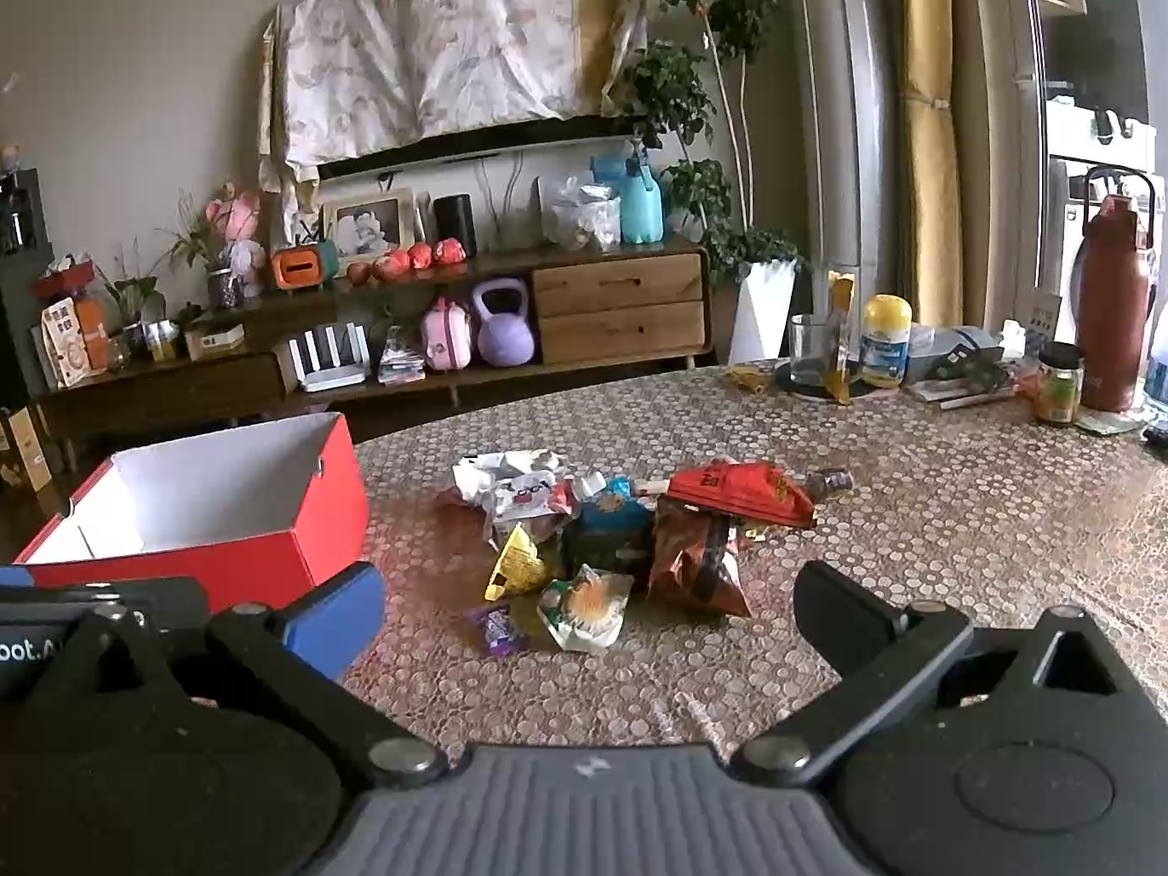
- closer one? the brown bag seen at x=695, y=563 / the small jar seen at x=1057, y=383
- the brown bag
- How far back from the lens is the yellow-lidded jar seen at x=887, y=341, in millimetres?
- 718 millimetres
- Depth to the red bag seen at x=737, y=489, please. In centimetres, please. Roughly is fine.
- 45 centimetres
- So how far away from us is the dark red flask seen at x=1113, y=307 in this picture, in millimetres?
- 571 millimetres
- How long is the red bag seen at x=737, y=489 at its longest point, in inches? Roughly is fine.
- 4 inches
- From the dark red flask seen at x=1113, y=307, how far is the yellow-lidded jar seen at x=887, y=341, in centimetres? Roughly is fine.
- 31 centimetres
